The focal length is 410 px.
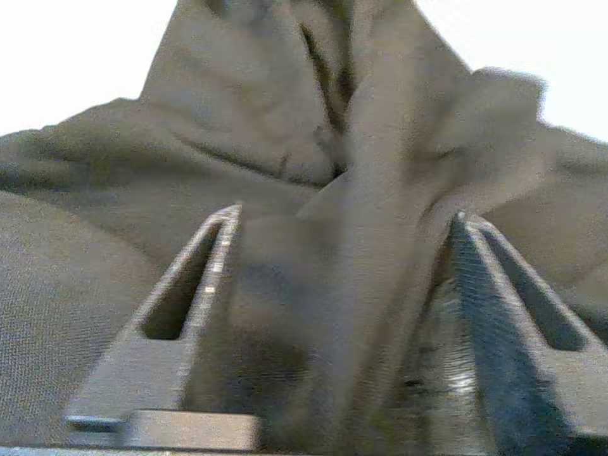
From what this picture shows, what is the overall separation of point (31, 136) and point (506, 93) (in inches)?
10.51

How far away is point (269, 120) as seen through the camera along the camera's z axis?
0.238m

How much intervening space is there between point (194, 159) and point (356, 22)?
14.6 cm

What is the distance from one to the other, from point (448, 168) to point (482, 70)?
9.3 cm

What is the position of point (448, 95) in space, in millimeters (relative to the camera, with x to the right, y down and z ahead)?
(96, -88, 271)

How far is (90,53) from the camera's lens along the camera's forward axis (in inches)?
10.82

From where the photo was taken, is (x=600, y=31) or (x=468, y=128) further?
(x=600, y=31)

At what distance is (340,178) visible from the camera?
0.223 meters

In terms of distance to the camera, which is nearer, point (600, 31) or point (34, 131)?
point (34, 131)

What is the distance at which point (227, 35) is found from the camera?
0.881ft

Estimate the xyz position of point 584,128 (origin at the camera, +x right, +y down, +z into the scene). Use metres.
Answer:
(0.194, -0.069, 0.278)

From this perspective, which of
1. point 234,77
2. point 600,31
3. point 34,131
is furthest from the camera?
point 600,31

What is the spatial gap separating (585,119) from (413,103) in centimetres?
12.9

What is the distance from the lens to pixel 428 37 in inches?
11.96

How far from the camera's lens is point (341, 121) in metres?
0.251

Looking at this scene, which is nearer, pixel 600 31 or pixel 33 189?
pixel 33 189

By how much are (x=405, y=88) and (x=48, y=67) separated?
0.227 m

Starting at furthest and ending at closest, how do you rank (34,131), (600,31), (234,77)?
(600,31) → (234,77) → (34,131)

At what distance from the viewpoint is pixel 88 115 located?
0.205 meters

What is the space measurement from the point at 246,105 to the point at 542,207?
18.7 centimetres

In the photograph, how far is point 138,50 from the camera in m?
0.281

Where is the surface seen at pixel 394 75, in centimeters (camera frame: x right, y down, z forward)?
(5.8, -9.8, 26.3)

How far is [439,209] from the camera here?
0.212 meters
